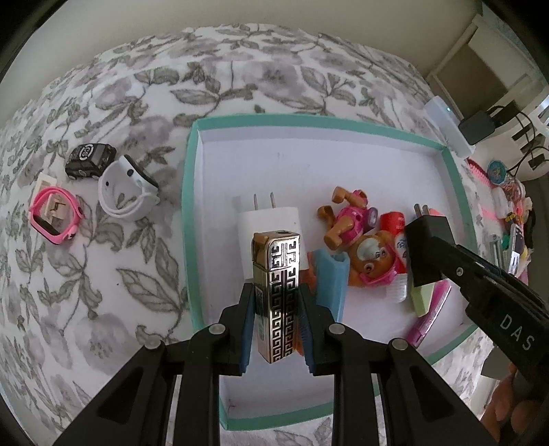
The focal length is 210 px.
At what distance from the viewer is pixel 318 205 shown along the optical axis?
167 mm

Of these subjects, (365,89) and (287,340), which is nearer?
(287,340)

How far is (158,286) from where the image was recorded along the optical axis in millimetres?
140

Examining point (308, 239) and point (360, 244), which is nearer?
point (360, 244)

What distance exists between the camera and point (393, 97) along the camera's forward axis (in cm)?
22.5

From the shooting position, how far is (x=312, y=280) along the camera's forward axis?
126 millimetres

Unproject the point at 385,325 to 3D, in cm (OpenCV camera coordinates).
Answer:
(9.8, 7.9, 15.5)

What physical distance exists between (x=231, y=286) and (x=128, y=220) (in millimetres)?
100

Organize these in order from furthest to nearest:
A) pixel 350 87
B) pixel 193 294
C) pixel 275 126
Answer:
pixel 350 87 > pixel 275 126 > pixel 193 294

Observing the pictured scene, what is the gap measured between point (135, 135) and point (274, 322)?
0.689 feet

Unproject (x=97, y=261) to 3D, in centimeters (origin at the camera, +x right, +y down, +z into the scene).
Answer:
(-15.2, 2.3, 13.4)

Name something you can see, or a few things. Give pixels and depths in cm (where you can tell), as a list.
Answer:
- white watch (125, 191): 15.0 cm
- white charger (266, 214): 13.1 cm
- pink watch (55, 213)
- floral cloth (103, 274): 13.3 cm
- small black toy car (90, 159)

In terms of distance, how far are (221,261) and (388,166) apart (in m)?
0.19

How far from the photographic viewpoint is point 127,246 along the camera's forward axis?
0.466 feet

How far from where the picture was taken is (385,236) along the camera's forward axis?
0.14 metres

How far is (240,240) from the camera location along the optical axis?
0.13m

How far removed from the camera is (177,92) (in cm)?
17.7

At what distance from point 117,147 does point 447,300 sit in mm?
392
